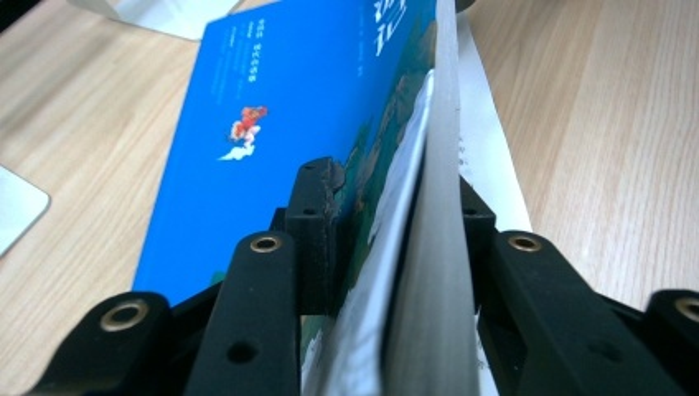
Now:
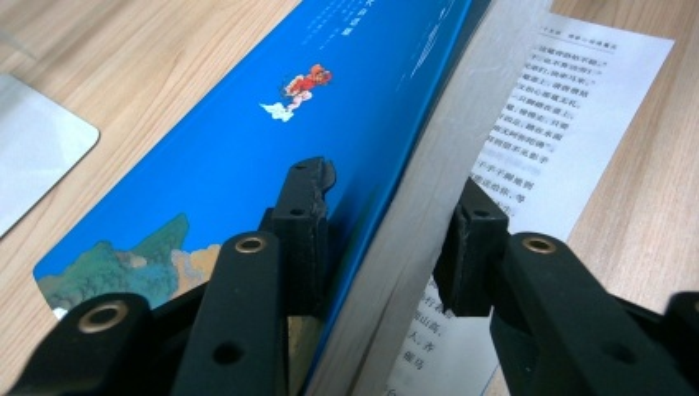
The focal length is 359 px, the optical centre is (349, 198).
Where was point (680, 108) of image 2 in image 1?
[569, 148]
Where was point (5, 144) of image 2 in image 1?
out of view
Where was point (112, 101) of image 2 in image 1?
[64, 166]
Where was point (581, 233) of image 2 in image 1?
hidden
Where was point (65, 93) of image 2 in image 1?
[18, 159]
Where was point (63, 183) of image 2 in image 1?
[12, 251]
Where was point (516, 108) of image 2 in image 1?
hidden
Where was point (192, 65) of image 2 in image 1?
[140, 127]
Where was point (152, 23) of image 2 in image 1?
[104, 88]
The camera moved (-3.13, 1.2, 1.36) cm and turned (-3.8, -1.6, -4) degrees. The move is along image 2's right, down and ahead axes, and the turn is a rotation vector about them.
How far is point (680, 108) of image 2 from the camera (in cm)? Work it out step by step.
In image 1: (569, 148)
Lens distortion: small
With the camera's turn undone = (569, 148) rotated by (3.8, 1.6, 4) degrees = (589, 139)
Parallax in x = 589 − 680 = -91 px
Pixels from centre = 589 − 349 = 240 px
Depth = (focal length × move right − pixels from centre × move ahead) ÷ parallax = (359 × (-3.13) − 240 × 1.36) ÷ (-91) = (-1123.67 − 326.4) ÷ (-91) = -1450.07 ÷ (-91) = 15.9 cm
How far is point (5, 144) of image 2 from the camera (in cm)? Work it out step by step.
In image 1: out of view, so can't triangulate
Depth ≈ 23.0 cm
